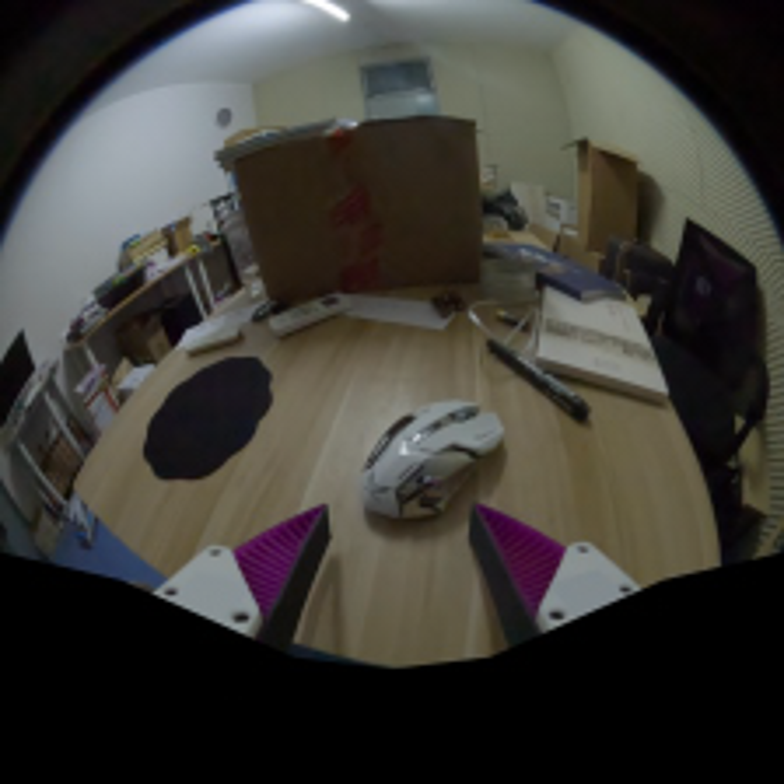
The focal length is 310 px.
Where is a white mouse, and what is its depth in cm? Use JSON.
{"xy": [414, 470], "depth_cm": 19.5}
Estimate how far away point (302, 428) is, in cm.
29.1
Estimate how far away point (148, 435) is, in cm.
30.7
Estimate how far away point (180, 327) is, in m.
1.848
